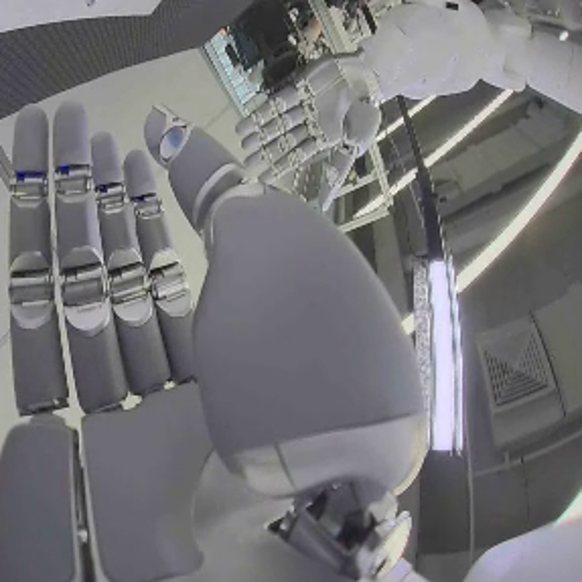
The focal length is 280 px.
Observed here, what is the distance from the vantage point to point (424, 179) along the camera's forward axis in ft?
2.326

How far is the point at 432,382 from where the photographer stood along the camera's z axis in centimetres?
60.5

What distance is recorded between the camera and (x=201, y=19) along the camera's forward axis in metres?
0.427

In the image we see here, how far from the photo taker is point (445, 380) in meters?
0.596

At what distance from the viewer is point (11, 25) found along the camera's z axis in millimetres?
92

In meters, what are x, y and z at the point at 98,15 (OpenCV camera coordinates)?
(-0.204, -0.242, 0.182)

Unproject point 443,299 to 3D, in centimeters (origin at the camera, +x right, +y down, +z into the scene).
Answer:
(37.6, 2.9, 64.7)

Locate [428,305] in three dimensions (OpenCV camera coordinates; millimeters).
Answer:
(342, 39, 658)

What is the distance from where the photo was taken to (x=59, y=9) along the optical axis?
12.6 cm

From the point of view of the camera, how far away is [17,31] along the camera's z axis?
0.105 m

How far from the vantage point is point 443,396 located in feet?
1.922

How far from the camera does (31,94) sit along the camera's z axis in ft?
0.635
